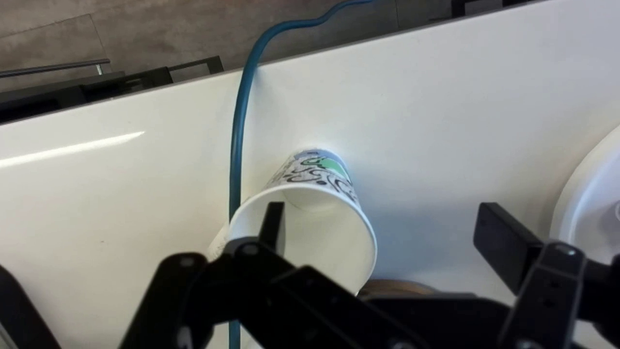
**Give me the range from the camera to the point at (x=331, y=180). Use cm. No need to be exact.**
22cm

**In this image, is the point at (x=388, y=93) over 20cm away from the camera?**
yes

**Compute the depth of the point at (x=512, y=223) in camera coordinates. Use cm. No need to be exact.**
13cm

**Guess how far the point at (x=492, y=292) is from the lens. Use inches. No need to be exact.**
14in

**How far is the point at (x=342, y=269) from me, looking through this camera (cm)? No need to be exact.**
23cm

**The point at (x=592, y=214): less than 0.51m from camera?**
yes

